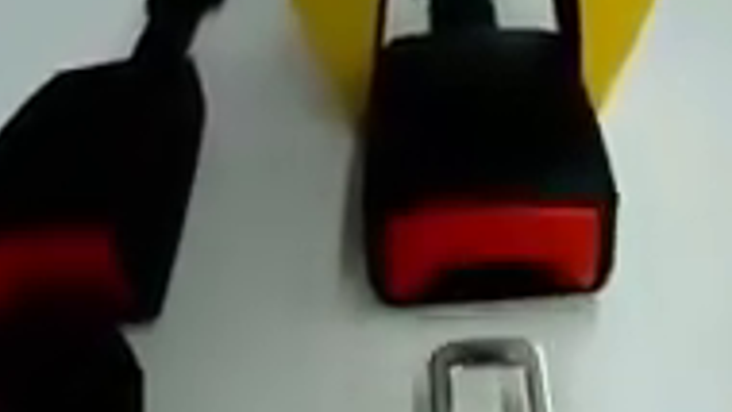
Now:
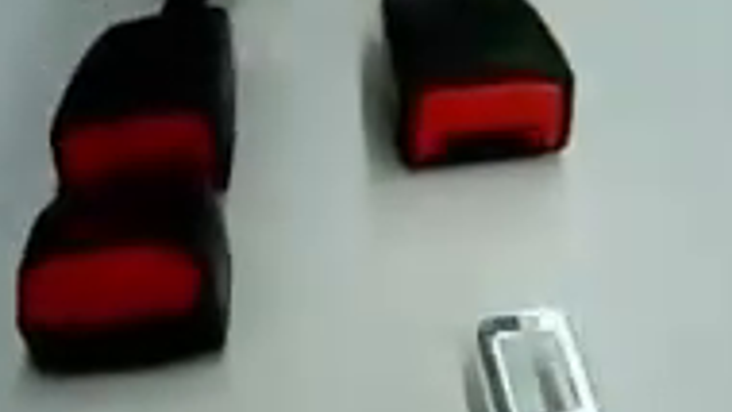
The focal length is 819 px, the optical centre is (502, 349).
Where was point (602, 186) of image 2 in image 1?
[653, 347]
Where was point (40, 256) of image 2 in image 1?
out of view
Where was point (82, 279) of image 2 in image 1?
out of view
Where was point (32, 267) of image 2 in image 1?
out of view
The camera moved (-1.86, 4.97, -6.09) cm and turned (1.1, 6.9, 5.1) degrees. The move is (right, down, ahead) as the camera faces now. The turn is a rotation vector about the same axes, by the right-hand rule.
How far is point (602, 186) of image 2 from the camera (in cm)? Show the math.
In image 1: (653, 347)
Lens distortion: small
Without the rotation = (653, 347) rotated by (-1.1, -6.9, -5.1) degrees = (553, 354)
Parallax in y = 354 − 186 = 168 px
Pixels from centre = 354 − 349 = 5 px
Depth = (focal length × move down − pixels from centre × move ahead) / parallax = (819 × 4.97 − 5 × (-6.09)) / 168 = (4070.43 − (-30.45)) / 168 = 4100.88 / 168 = 24.4 cm
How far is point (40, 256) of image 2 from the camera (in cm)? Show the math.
In image 1: out of view, so can't triangulate
Depth ≈ 16.9 cm
